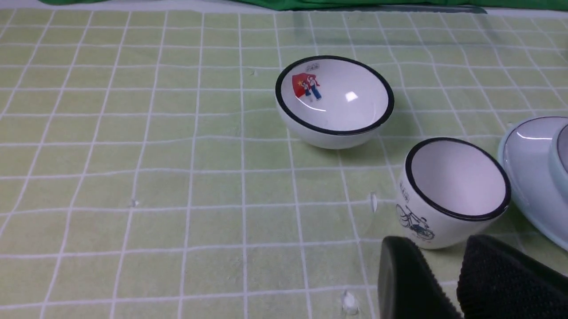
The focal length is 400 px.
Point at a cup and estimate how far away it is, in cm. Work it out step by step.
Location: (454, 185)
Opposite edges: (397, 213), (498, 163)
Size in pixels = sqrt((498 - 397)^2 + (213 - 163)^2) = 113 px
Actual size: about 8.3 cm
Depth = focal length * actual size / size in pixels = 400 * 8.3 / 113 = 29.4 cm
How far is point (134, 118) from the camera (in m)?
0.406
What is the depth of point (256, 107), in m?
0.429
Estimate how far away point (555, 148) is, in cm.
36.1
